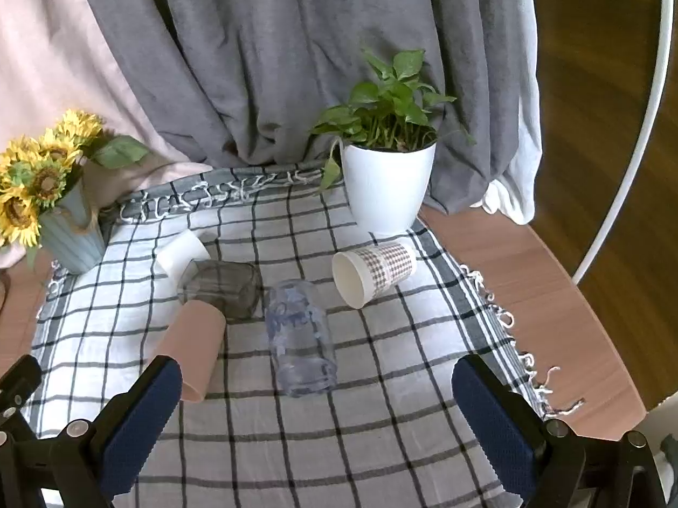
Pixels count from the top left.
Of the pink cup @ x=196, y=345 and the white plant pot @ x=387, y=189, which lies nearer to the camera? the pink cup
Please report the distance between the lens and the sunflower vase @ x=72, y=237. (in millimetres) 452 millimetres
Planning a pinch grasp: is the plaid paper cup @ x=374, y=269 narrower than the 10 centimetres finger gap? yes
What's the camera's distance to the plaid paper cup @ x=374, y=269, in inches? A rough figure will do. 15 inches
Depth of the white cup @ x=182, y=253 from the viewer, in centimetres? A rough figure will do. 44 centimetres
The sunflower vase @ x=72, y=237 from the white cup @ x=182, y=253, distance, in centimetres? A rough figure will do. 23 centimetres
